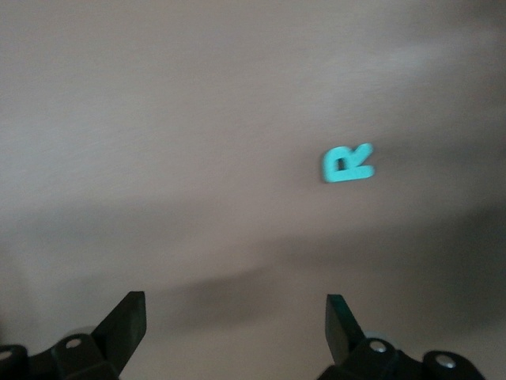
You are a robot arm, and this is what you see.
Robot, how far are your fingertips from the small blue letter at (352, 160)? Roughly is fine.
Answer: Around 5 in to the small blue letter at (352, 160).
